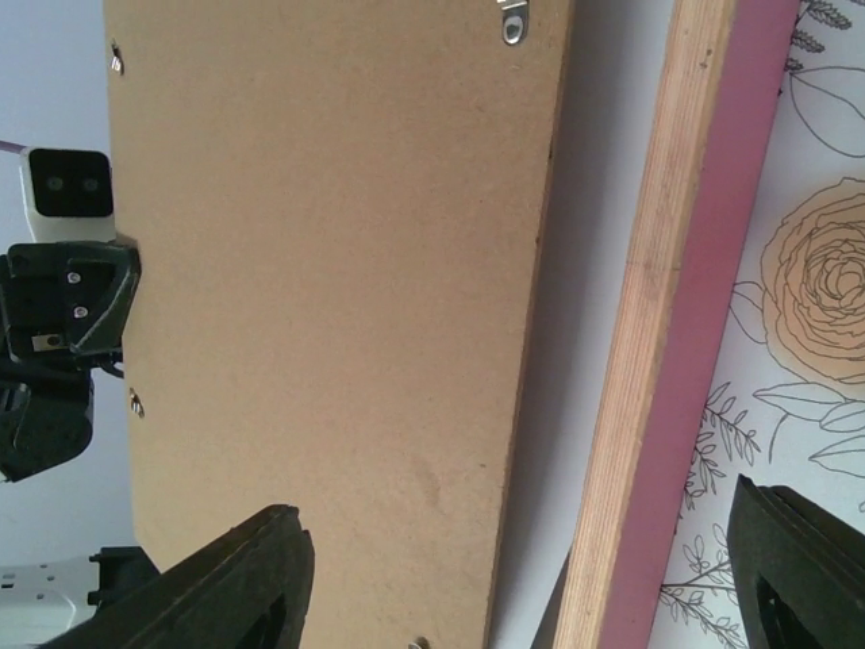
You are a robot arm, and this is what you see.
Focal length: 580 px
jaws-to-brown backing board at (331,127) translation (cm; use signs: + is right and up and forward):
-6.4, 5.0, 12.9
